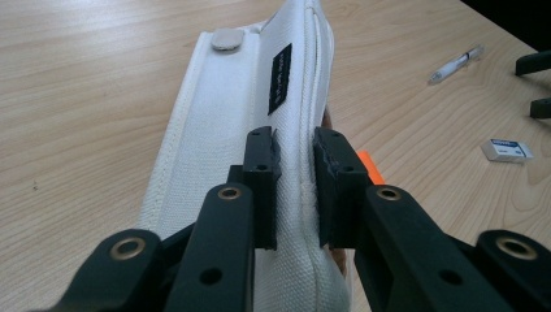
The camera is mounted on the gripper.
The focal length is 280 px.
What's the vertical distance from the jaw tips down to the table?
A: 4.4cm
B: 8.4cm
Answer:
B
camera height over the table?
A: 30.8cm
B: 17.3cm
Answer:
B
